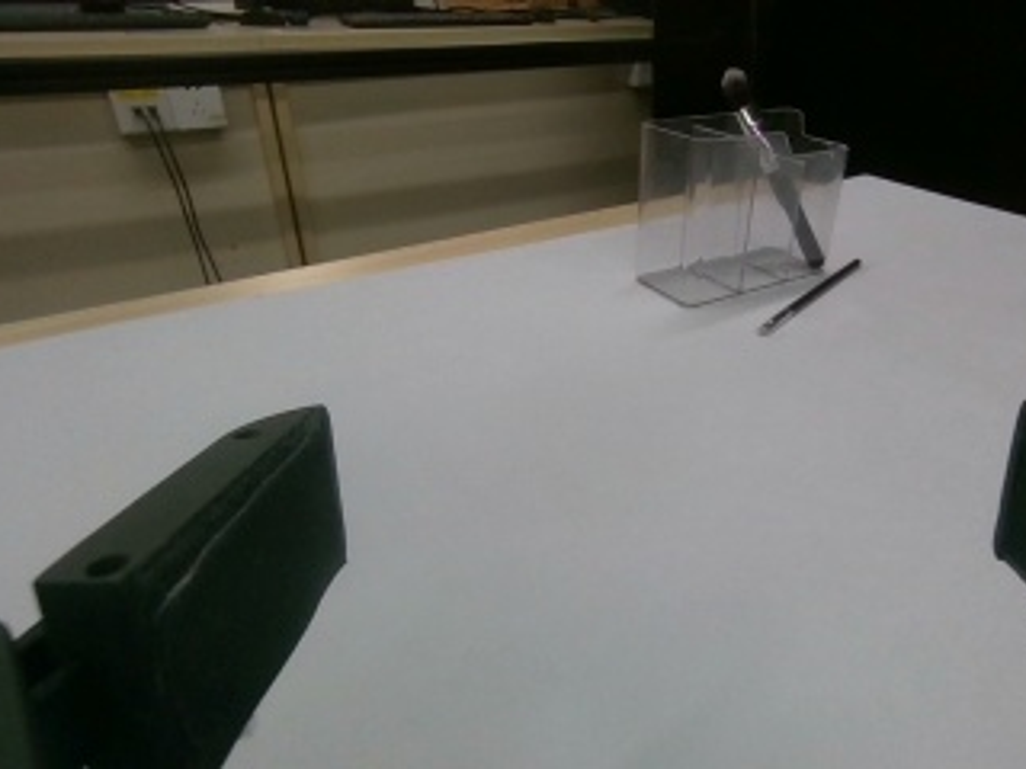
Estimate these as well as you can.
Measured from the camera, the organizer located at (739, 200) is 406 millimetres away.
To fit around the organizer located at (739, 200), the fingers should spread 129 millimetres.
